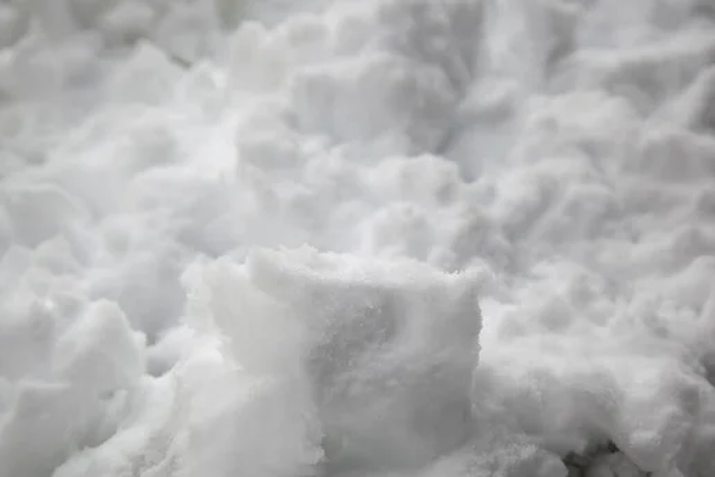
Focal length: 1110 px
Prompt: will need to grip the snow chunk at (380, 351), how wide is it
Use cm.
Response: 18.0

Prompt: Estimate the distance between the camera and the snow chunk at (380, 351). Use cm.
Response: 82.0

